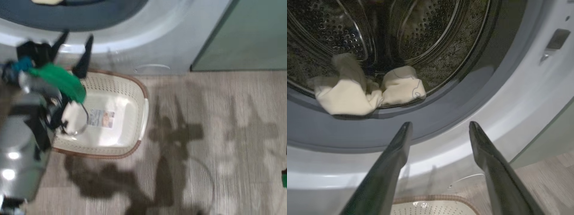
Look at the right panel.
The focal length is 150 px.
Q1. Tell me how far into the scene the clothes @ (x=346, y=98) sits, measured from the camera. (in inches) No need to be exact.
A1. 9 inches

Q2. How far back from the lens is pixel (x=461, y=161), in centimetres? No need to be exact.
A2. 30 centimetres

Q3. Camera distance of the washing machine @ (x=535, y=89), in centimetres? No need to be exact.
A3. 20 centimetres

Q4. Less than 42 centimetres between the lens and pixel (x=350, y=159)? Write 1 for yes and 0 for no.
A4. 1

